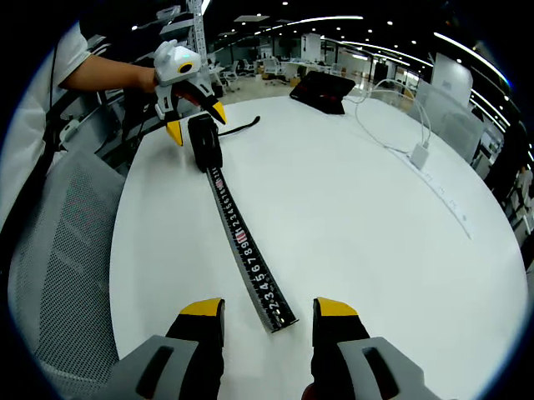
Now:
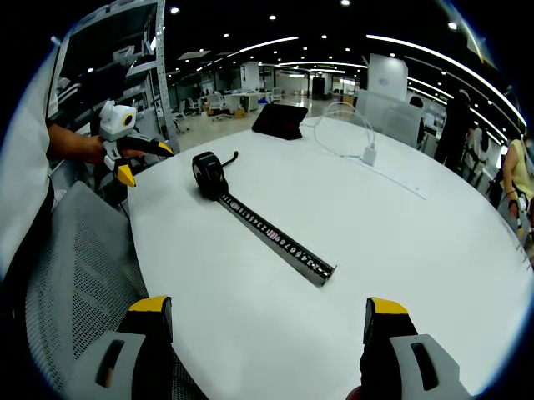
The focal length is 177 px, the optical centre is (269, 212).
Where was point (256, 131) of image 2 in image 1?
[293, 97]
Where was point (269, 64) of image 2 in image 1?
[332, 39]
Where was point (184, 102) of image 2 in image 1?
[238, 63]
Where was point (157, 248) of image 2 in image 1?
[131, 217]
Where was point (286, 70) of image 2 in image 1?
[349, 49]
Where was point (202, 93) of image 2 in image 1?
[259, 56]
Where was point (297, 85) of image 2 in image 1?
[359, 66]
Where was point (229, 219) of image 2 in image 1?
[207, 201]
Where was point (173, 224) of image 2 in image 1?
[155, 193]
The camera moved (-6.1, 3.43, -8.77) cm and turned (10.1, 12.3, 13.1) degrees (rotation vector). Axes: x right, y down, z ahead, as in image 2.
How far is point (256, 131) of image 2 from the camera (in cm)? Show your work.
Same point in image 1: (293, 97)
Lens distortion: too large to triangulate
Estimated depth ≈ 69.0 cm
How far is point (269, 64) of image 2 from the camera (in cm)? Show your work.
Same point in image 1: (332, 39)
Lens distortion: too large to triangulate
Estimated depth ≈ 445.5 cm
